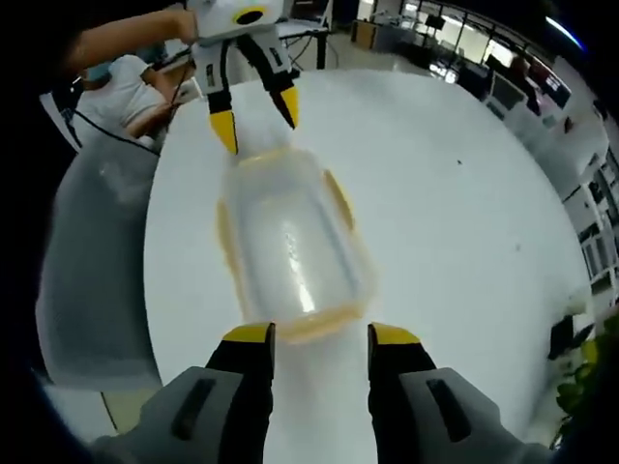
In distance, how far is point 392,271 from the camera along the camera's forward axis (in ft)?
0.737

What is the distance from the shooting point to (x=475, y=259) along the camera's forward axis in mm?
231

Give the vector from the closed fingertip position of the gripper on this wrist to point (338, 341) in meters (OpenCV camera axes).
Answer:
(0.009, 0.055, 0.063)

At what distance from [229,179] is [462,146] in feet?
1.578

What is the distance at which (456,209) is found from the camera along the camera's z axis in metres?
0.267

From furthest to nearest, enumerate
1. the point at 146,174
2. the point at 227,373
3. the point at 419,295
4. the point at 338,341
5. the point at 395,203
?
the point at 146,174 → the point at 395,203 → the point at 419,295 → the point at 338,341 → the point at 227,373

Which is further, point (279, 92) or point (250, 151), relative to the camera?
point (250, 151)

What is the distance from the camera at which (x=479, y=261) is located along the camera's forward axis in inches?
9.05

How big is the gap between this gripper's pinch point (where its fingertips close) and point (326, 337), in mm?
82

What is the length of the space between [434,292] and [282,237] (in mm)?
196

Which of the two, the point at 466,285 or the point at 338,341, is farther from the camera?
the point at 466,285

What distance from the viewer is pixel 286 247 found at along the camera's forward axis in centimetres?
23.5

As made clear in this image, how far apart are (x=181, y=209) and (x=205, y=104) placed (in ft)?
1.171

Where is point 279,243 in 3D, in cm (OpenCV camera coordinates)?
(-4.6, 0.9, 23.7)

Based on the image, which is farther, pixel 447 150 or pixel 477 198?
pixel 447 150

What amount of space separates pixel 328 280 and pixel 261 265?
77 millimetres

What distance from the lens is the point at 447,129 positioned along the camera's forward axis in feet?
1.230

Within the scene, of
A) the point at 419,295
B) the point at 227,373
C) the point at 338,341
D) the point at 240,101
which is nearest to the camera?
the point at 227,373

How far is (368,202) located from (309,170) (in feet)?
0.317

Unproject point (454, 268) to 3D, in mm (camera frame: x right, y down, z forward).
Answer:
(179, 44, 226)

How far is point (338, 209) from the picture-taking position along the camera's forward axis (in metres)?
0.259

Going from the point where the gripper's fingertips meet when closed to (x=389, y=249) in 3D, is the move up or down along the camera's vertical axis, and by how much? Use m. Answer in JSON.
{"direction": "up", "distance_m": 0.038}

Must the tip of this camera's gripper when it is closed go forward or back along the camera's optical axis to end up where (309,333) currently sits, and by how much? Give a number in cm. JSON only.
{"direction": "forward", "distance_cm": 6.7}

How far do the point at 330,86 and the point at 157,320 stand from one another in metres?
0.602

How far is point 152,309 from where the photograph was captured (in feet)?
0.628

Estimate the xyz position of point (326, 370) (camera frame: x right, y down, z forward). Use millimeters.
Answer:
(8, 139, 177)

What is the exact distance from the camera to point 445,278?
22.0 cm
